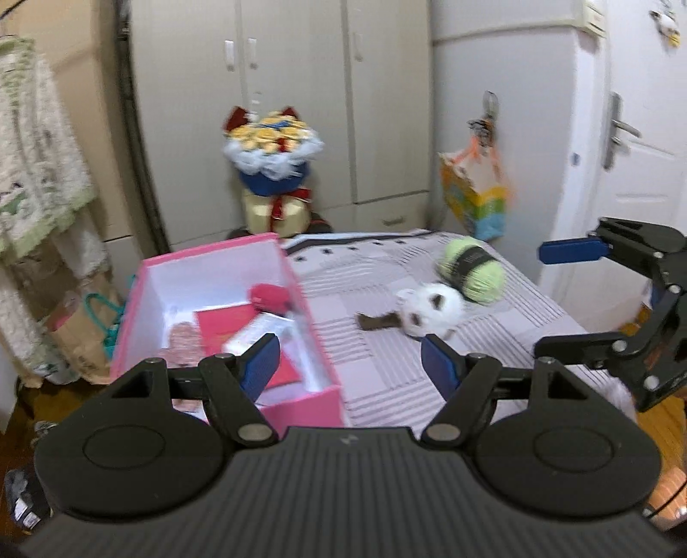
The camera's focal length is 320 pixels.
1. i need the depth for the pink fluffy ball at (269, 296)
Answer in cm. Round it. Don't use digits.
Forty-three centimetres
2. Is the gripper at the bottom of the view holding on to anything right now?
No, its jaws are open and nothing is held between them.
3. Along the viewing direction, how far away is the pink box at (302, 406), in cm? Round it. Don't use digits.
Twenty-two centimetres
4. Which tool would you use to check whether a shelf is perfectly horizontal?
A spirit level
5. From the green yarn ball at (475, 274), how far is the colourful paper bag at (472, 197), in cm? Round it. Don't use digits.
Forty-nine centimetres
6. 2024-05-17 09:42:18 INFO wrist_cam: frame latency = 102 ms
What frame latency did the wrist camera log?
102 ms
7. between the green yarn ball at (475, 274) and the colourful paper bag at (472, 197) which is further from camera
The colourful paper bag
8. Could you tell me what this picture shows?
It shows a room with black grippers reaching toward a striped surface that holds a pink-edged box and white and green balls, with pale cupboards and a white door behind.
